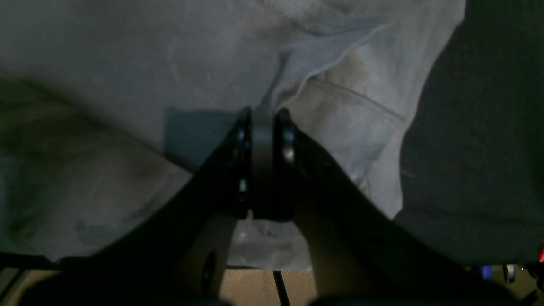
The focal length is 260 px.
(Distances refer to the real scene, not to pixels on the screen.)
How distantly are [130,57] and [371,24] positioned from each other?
0.130 m

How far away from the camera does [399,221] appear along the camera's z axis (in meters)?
0.212

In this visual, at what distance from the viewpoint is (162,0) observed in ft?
0.401

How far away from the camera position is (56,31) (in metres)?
0.119

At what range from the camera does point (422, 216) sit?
21.6cm

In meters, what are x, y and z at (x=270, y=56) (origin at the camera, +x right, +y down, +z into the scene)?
(-0.001, -0.052, 0.138)

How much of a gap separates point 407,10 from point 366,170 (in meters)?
0.098

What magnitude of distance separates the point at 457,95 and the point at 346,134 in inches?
3.80

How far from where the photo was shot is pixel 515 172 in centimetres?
22.1

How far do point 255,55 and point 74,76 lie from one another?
0.298ft

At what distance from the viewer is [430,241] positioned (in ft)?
0.750

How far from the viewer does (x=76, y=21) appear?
0.120 meters

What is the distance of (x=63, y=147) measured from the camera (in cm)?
14.2

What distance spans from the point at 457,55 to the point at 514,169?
0.124 meters

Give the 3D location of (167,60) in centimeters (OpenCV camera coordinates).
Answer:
(-5.5, -4.9, 13.6)

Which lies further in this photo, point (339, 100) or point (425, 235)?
point (425, 235)

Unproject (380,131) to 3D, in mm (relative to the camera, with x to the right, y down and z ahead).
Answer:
(66, -13, 160)

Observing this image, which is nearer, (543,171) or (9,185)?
(9,185)

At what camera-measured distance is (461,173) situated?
0.208 metres

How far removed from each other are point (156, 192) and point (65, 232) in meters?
0.058

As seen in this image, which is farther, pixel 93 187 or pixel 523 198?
pixel 523 198
